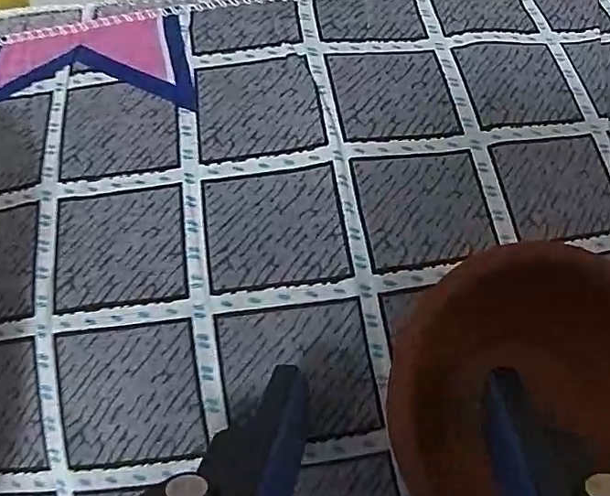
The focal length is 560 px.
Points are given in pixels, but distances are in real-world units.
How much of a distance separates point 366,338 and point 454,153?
62 mm

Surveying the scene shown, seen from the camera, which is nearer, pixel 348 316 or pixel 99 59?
pixel 348 316

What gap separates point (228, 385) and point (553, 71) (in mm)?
143

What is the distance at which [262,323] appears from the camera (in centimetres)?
13.7

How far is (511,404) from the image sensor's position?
96mm

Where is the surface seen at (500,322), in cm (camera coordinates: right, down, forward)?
(4.4, 1.7, 12.1)

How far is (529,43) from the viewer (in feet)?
0.574

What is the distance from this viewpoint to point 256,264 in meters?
0.143

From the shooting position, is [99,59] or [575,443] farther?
[99,59]

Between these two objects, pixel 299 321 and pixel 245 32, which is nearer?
pixel 299 321

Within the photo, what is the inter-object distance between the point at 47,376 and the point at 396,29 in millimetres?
150

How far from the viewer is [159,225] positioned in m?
0.147

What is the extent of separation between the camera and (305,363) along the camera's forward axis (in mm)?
134

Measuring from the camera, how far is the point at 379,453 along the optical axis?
127 millimetres

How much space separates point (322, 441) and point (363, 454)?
0.40 inches

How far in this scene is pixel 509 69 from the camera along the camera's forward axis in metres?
0.170

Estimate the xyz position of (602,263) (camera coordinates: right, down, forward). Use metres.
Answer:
(0.067, 0.004, 0.115)
